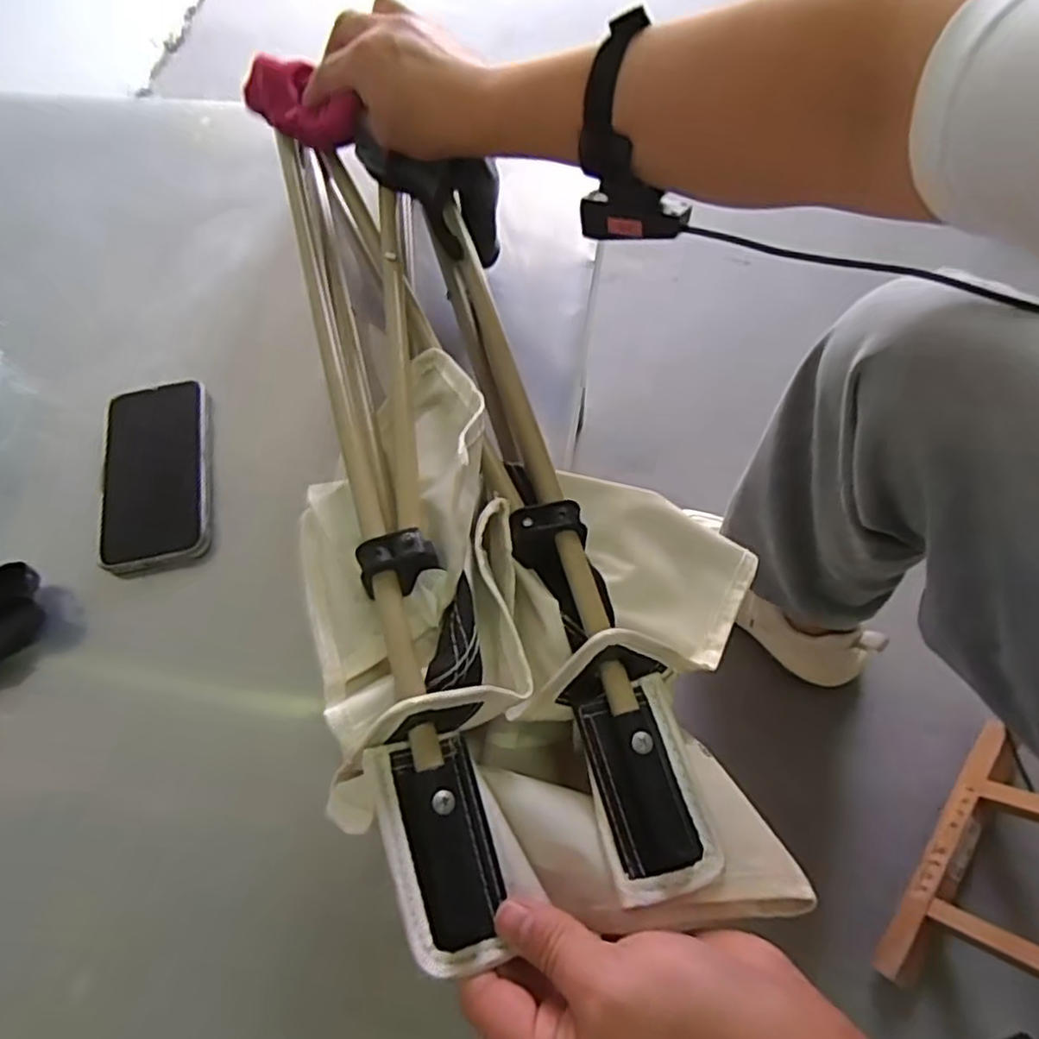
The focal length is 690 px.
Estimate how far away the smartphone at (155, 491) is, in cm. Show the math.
Edge pixels: (156, 386), (155, 570)
Actual size parallel to the image plane ≈ 13.5 cm
Size in pixels = √((156 − 155)² + (570 − 386)²) = 184 px
Distance = focal length × actual size ÷ size in pixels = 690 × 13.5 ÷ 184 = 50.6 cm
